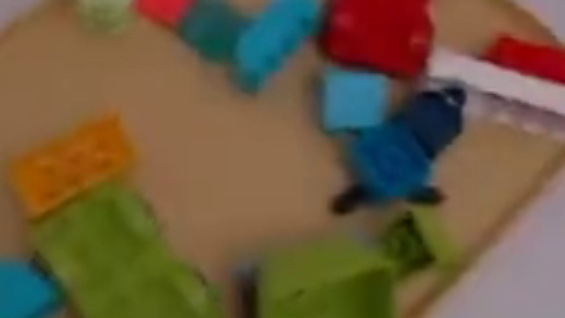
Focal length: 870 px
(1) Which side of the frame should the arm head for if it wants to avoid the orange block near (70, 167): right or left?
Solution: right
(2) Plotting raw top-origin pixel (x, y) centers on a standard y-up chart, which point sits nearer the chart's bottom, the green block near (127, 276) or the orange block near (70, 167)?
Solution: the orange block
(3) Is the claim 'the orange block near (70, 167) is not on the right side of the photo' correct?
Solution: yes
